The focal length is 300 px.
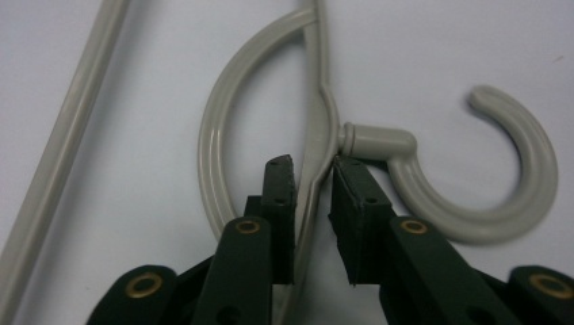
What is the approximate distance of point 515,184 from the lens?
11.0cm

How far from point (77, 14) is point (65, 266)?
116mm

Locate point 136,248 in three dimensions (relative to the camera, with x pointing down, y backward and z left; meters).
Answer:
(0.031, -0.106, 0.055)

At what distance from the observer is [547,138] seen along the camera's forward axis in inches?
4.44

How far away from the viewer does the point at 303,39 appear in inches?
4.57

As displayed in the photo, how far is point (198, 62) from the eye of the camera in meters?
0.130

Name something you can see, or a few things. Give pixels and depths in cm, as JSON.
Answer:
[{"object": "hook", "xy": [515, 203], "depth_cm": 10.6}]

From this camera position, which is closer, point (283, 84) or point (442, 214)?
point (442, 214)

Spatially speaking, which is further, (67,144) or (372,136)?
(67,144)

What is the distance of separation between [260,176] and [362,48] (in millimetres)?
76

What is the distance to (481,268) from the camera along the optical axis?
0.279ft

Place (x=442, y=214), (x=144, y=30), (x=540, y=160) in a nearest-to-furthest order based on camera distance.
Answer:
(x=442, y=214)
(x=540, y=160)
(x=144, y=30)

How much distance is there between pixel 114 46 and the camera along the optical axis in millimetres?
133

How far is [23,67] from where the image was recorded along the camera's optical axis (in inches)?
5.18

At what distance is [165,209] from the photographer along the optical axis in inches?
4.35

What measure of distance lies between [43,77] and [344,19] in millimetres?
137

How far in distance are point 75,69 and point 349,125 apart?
4.88 inches

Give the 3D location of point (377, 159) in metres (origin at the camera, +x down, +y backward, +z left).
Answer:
(-0.001, -0.094, -0.029)
